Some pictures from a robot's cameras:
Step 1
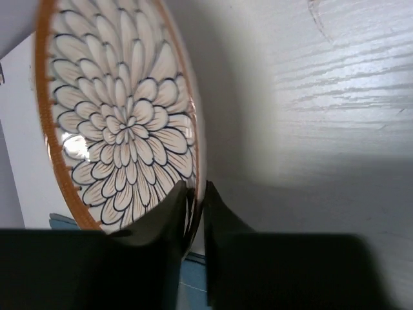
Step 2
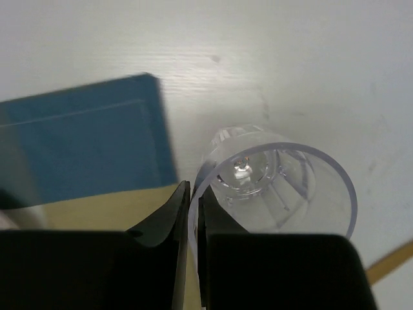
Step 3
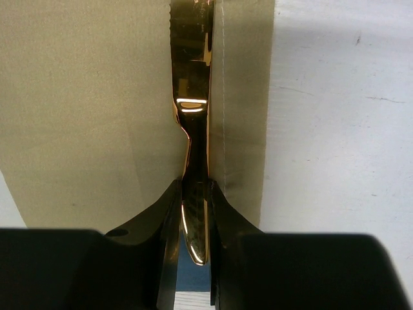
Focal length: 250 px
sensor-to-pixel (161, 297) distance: 3 inches
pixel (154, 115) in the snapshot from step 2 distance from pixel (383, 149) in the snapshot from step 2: 9 inches
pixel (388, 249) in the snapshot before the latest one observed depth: 11 inches
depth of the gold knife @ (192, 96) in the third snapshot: 5 inches
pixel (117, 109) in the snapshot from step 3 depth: 5 inches
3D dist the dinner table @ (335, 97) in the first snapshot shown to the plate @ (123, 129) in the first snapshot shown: 6 inches
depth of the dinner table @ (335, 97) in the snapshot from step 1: 4 inches
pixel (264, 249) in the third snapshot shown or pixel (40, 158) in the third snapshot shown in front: pixel (264, 249) in the third snapshot shown
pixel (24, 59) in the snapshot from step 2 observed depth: 9 inches
